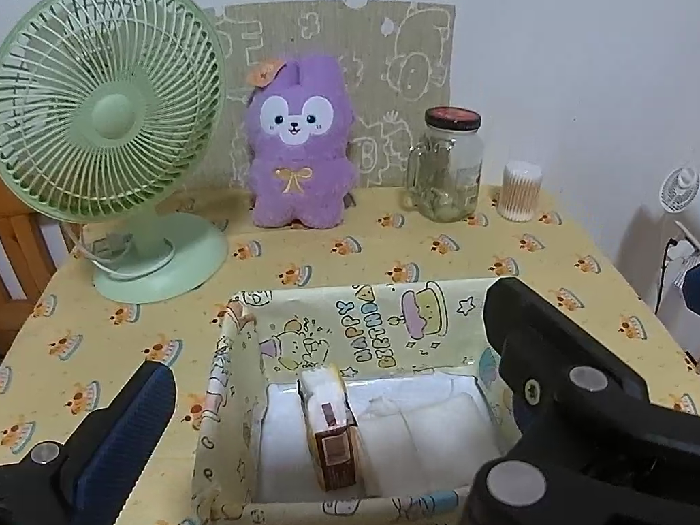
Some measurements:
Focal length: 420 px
Width across the purple plush bunny, please.
1: 0.058 metres 2: 0.278 metres 3: 0.026 metres 4: 0.127 metres
4

depth of the purple plush bunny
1: 0.494 metres 2: 1.542 metres 3: 0.873 metres 4: 2.724 metres
1

Let me know the depth of the green desk fan.
1: 0.500 metres 2: 0.082 metres 3: 0.149 metres 4: 0.273 metres
4

Work out how far the cotton swab tub is from the camera's viewpoint.
1: 0.917 metres 2: 0.534 metres
2

